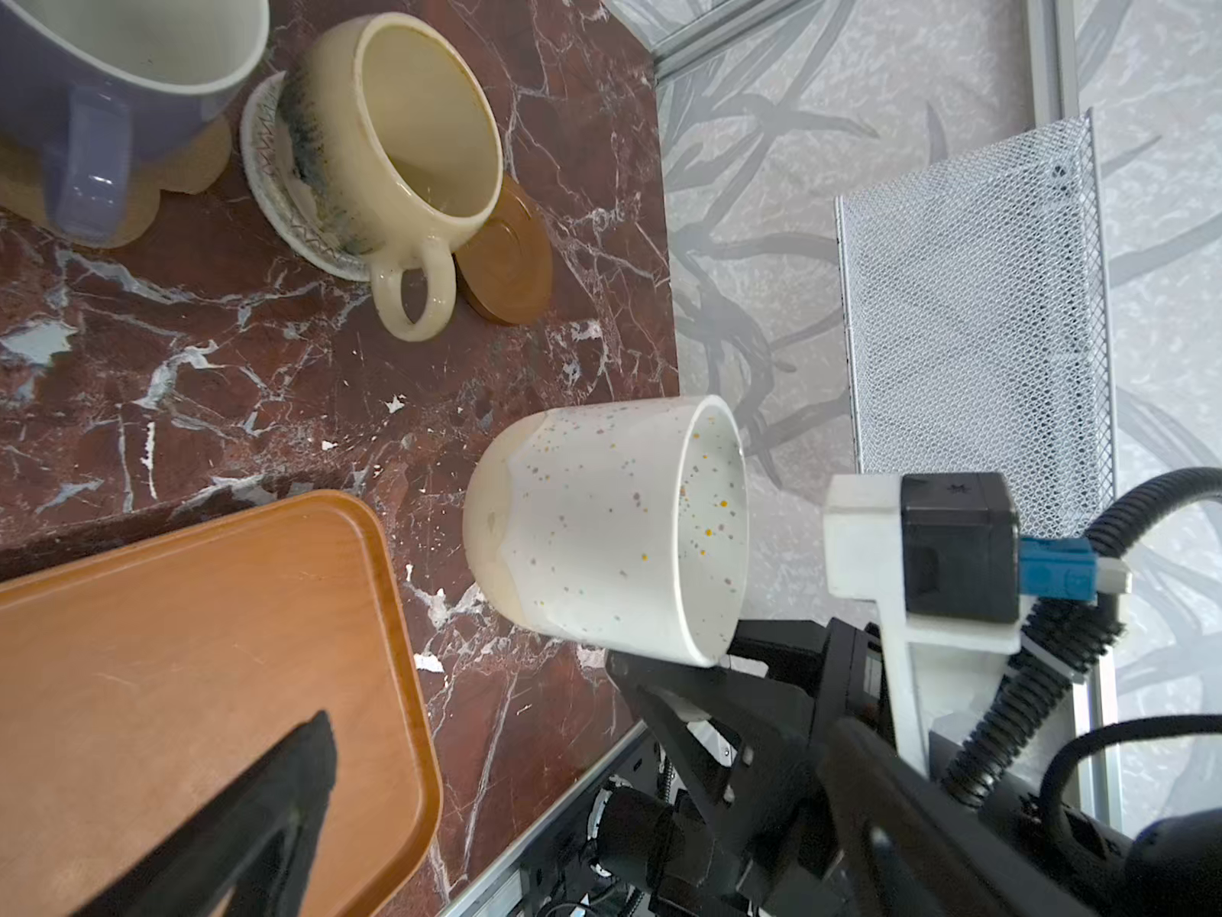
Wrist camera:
### What's the end-to-end length of the speckled white cup seen at (608,494)? Give it in centimetres. Roughly is fine.
12 cm

### Of the orange-brown tray seen at (63,704) and the tan-yellow cup seen at (430,141), which sits deeper in the scene?
the tan-yellow cup

### How wide do my fingers need to spread to hold the tan-yellow cup seen at (430,141)? Give it in centimetres. Roughly is fine.
11 cm

